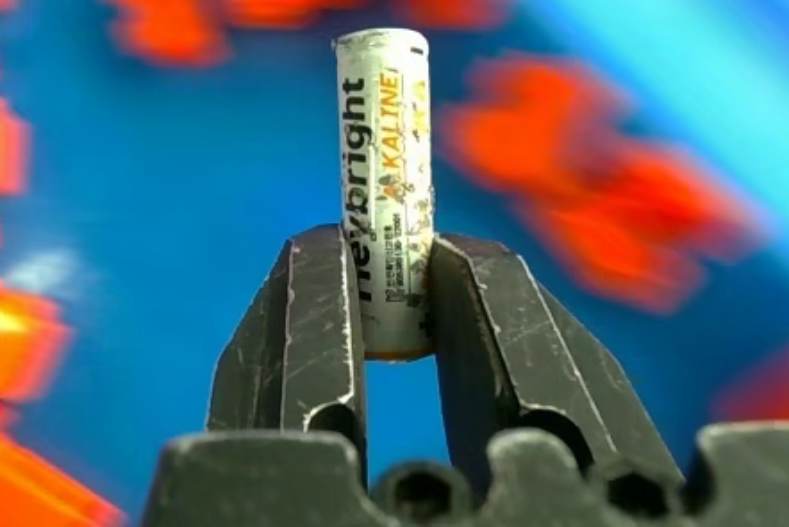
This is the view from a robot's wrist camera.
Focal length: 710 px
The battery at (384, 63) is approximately 0.5 inches in width.
